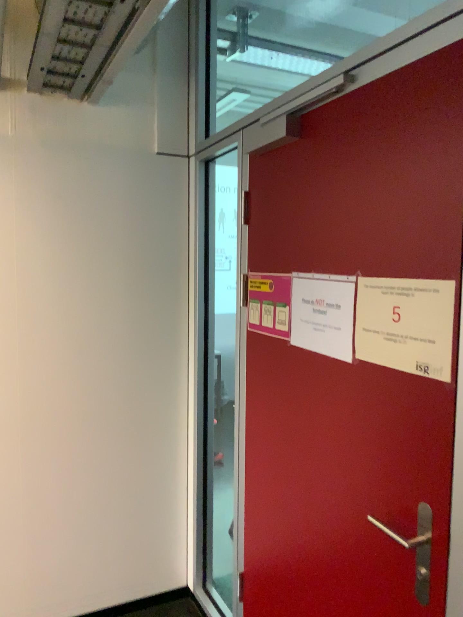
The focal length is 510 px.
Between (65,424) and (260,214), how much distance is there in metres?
1.25

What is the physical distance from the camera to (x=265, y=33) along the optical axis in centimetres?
303

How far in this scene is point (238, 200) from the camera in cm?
191

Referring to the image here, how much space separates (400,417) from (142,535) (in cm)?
169

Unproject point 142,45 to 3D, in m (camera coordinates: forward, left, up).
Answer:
(2.27, 0.39, 1.13)

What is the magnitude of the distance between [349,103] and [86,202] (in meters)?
1.27

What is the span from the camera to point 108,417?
2.30 meters

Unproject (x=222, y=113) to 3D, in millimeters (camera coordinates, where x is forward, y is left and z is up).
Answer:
(2500, 42, 919)

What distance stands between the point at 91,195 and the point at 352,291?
134 cm

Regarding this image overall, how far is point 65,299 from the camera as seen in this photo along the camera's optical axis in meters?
2.18

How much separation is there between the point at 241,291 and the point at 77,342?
31.0 inches

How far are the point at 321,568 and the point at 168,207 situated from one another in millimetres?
1589

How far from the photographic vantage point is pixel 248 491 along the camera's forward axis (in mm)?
1924

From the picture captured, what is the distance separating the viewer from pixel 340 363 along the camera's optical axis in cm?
138

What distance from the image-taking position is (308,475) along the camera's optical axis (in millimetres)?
1533

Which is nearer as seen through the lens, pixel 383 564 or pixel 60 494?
pixel 383 564

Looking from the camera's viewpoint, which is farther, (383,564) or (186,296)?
(186,296)

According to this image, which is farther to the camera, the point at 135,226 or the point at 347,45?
the point at 347,45

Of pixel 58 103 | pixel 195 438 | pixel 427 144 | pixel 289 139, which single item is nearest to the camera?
pixel 427 144

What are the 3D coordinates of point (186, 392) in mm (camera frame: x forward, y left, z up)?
(2426, 212, -431)

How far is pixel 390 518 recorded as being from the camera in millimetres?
1221

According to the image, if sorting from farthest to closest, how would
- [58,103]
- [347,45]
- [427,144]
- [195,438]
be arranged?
[347,45], [195,438], [58,103], [427,144]

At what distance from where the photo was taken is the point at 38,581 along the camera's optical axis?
221cm
